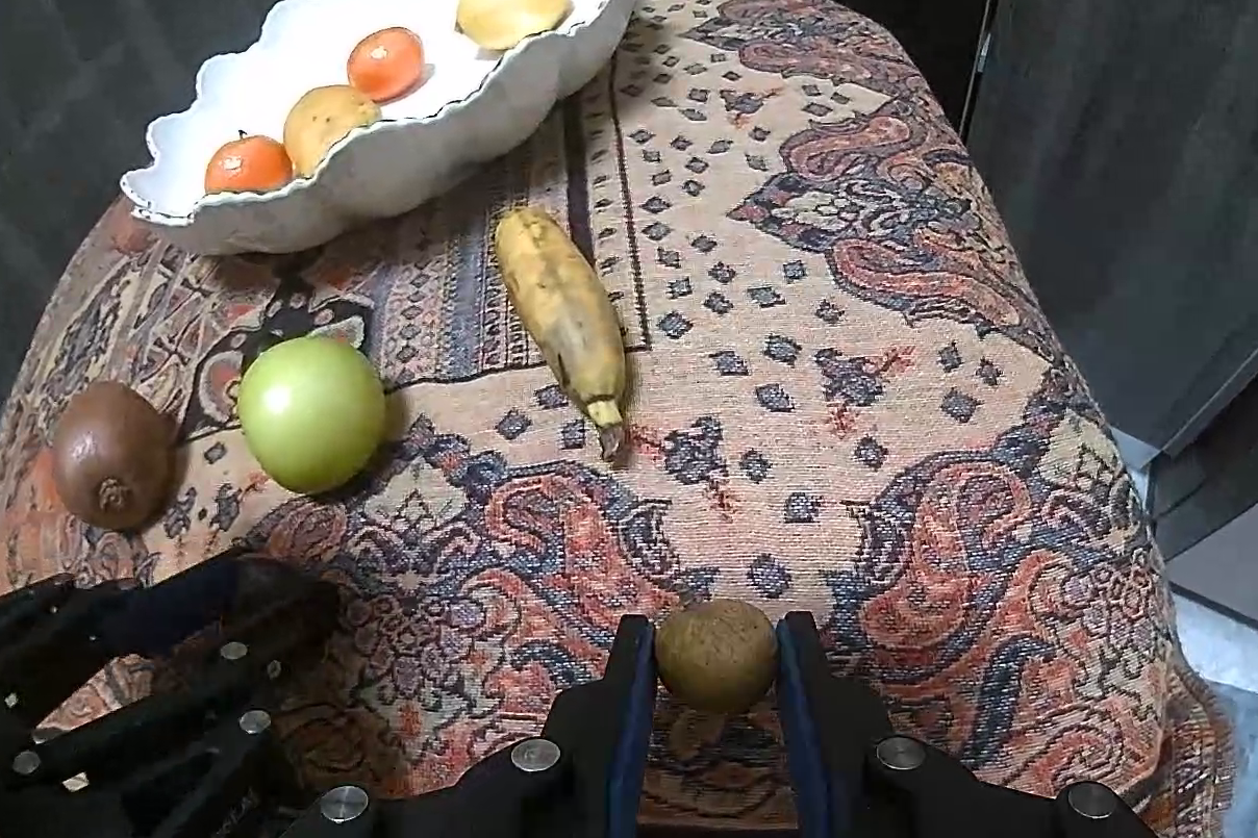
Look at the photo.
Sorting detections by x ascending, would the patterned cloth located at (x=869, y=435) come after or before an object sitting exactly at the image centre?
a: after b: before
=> a
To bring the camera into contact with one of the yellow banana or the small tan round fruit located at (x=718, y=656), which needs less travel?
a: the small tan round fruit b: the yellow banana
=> a
